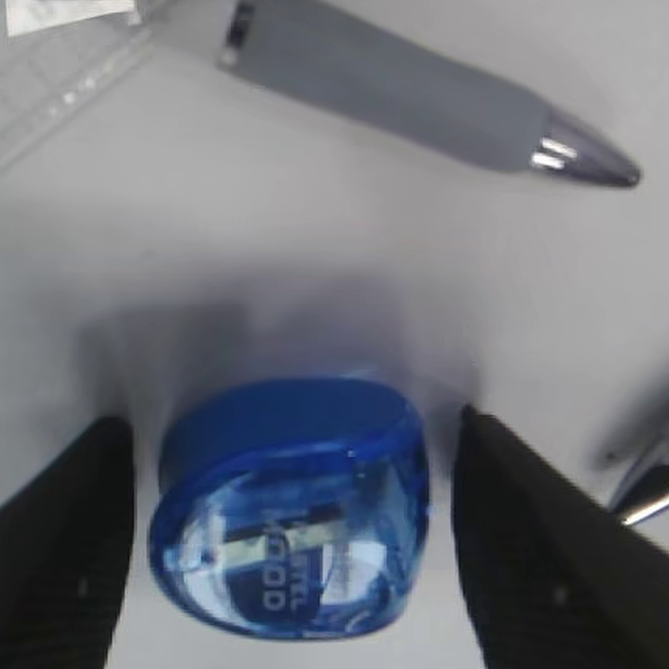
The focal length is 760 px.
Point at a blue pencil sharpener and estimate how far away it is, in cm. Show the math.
Position in the image: (289, 527)
Opposite edges: (158, 508), (428, 508)
Span in the image = 428 - 158 = 270 px
Real span ~ 3.7 cm
Depth = focal length * real span / span in the image = 760 * 3.7 / 270 = 10.4 cm
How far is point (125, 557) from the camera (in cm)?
11.4
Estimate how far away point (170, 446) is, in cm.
11.5
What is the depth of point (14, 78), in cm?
9.5
